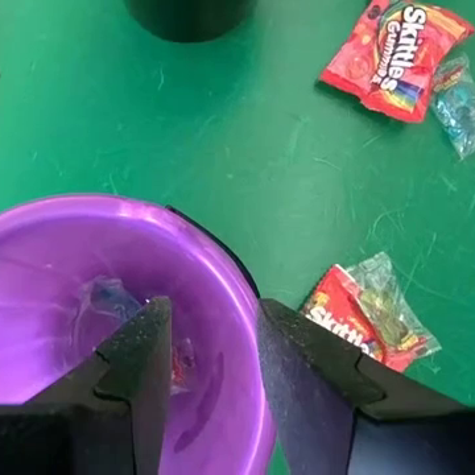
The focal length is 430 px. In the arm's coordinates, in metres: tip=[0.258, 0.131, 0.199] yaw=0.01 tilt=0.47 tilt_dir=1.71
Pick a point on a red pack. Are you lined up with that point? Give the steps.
Red pack: at (405, 33)
Spot straight below the gripper: (212, 306)
Gap right in the picture ≈ 0.142 m
Gap up in the picture ≈ 0.189 m
Picture right, in the arm's axes = (cos(yaw), sin(yaw)) = (cos(0.01), sin(0.01)) = (1.000, 0.010)
Picture up, in the arm's axes = (-sin(yaw), cos(yaw)) = (-0.010, 1.000)
Move = gap right · picture right + gap up · picture up = 0.142 · (1.000, 0.010) + 0.189 · (-0.010, 1.000) = (0.140, 0.190) m
Goal = tip + move = (0.258, 0.131) + (0.140, 0.190) = (0.398, 0.321) m
Length of the move = √(0.140² + 0.190²) = 0.236 m
Lined up (within 0.02 m)? 0.236 ≥ 0.02, so no
